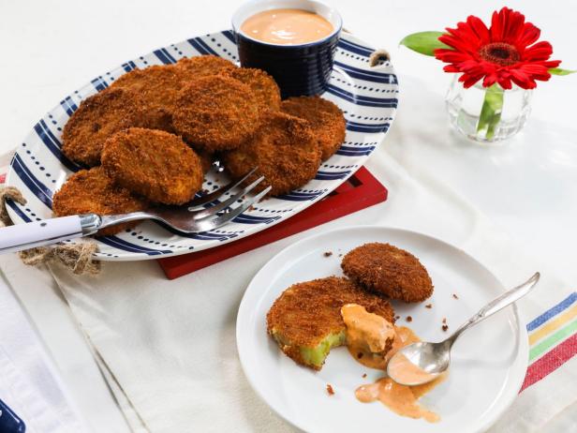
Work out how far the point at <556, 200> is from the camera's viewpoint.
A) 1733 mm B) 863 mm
B
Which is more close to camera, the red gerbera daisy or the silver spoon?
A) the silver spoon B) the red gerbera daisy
A
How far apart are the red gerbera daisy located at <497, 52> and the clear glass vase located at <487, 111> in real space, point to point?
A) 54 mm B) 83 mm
A
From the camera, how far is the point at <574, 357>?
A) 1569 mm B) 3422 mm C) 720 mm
C
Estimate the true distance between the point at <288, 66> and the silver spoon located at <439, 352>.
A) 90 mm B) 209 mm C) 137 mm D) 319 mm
D
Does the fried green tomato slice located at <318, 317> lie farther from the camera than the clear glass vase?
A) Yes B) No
B
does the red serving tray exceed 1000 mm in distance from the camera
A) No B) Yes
A
